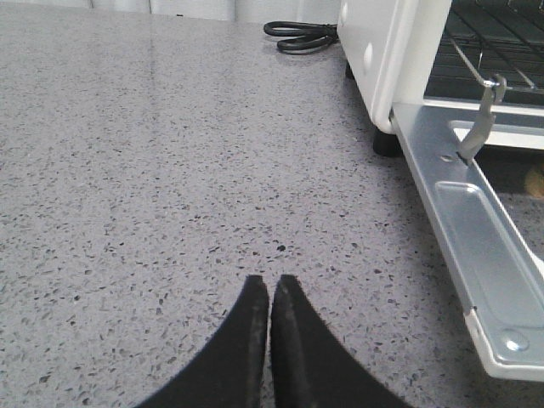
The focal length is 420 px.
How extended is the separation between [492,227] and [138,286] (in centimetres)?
14.3

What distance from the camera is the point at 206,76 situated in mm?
377

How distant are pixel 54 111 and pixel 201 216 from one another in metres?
0.158

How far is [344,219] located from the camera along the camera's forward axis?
8.61 inches

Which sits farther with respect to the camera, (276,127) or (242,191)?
(276,127)

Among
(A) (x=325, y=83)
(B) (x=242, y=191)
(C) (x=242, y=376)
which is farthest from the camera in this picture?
(A) (x=325, y=83)

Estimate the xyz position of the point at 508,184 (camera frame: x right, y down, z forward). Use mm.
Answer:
(145, -2, 260)

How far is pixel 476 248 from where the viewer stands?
0.153 m

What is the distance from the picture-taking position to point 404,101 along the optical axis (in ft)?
0.794

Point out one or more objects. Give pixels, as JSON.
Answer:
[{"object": "black power cord", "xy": [302, 36]}]

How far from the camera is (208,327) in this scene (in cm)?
15.9

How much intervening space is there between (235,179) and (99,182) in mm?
74

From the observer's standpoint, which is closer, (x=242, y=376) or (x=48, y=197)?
(x=242, y=376)

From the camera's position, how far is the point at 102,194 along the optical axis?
22.2 cm

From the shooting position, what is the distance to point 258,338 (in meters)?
0.081

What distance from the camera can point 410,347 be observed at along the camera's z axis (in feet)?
0.518

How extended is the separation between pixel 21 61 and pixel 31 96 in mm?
82

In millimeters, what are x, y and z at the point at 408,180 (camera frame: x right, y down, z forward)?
(83, -4, 255)
